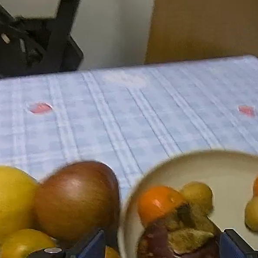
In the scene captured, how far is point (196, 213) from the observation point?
0.173m

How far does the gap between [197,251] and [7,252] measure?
11.1 cm

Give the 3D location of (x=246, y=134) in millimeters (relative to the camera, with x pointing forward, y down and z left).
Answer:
(357, 5, -136)

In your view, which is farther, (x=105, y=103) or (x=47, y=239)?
(x=105, y=103)

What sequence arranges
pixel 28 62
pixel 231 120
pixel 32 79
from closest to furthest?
pixel 231 120 → pixel 32 79 → pixel 28 62

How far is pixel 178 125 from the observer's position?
35.8 cm

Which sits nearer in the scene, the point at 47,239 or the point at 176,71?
the point at 47,239

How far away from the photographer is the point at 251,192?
0.269 meters

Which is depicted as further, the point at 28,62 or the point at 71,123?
the point at 28,62

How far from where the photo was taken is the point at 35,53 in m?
1.002

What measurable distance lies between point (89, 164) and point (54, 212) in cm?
3.8

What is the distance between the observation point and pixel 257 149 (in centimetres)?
33.5

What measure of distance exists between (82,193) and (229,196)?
0.451 feet

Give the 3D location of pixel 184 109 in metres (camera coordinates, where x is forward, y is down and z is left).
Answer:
(0.388, -0.024, -0.067)

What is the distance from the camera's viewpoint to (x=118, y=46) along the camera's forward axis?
1.265 meters

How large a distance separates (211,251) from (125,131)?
194 millimetres

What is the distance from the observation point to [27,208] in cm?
19.7

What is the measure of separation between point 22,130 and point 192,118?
0.627ft

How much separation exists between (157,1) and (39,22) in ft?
1.744

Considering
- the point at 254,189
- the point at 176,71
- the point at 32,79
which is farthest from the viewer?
the point at 176,71

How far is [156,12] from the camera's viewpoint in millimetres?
591

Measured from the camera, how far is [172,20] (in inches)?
23.33

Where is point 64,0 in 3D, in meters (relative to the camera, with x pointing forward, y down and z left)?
(0.907, -0.386, 0.197)
